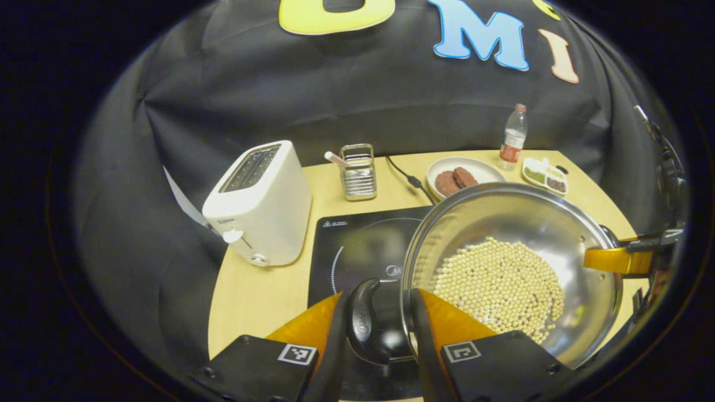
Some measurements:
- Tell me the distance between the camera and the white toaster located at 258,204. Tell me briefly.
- Looks like 278 millimeters.
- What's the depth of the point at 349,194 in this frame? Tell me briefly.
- Around 491 millimeters.
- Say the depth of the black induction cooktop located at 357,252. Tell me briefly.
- Looks like 323 millimeters.
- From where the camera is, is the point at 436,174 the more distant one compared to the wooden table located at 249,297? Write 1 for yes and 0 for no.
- 1
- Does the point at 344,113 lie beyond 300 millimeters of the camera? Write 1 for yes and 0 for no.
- 1
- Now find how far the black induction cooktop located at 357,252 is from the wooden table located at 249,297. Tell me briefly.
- They're about 253 millimeters apart.
